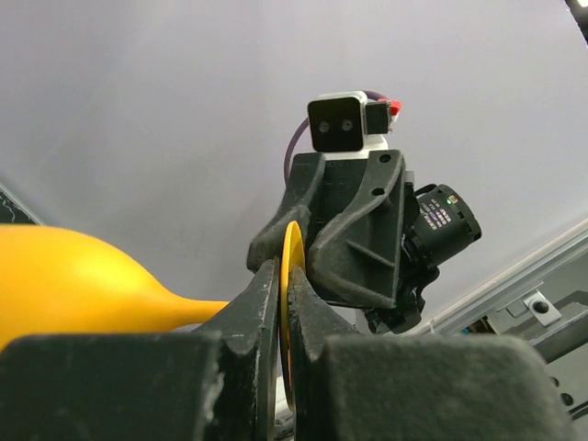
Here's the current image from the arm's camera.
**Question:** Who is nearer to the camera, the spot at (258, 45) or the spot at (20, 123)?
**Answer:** The spot at (258, 45).

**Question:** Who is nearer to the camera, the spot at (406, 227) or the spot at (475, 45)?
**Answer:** The spot at (406, 227).

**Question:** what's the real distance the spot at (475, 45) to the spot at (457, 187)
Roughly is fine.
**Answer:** 23 cm.

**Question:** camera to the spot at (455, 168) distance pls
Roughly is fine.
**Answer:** 63 cm.

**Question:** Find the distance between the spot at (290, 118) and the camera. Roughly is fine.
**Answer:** 64 cm.

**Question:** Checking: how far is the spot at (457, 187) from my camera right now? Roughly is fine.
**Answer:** 64 cm.

